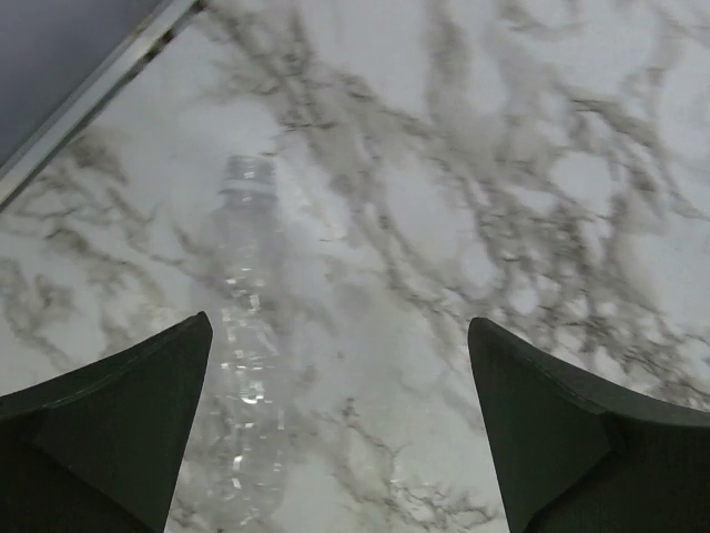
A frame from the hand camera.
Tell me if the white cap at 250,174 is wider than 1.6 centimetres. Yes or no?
Yes.
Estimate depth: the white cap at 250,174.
28.7 centimetres.
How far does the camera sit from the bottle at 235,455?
30.0 centimetres.
